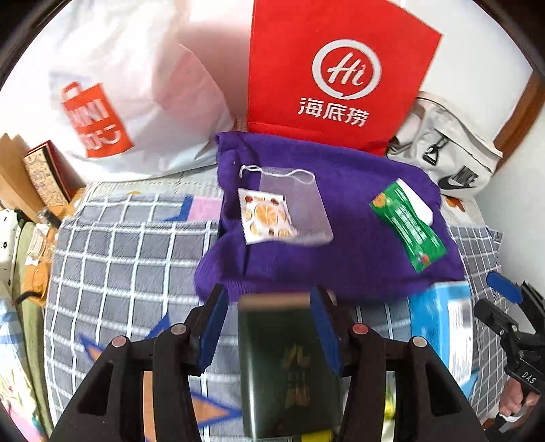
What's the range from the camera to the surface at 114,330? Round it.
17 centimeters

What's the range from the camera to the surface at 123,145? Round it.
17 centimeters

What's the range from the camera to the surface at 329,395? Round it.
12 centimeters

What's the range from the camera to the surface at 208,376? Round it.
16 centimeters

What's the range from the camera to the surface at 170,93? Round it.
14 centimeters

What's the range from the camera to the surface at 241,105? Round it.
26 centimeters

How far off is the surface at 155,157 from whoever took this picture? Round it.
21 centimeters

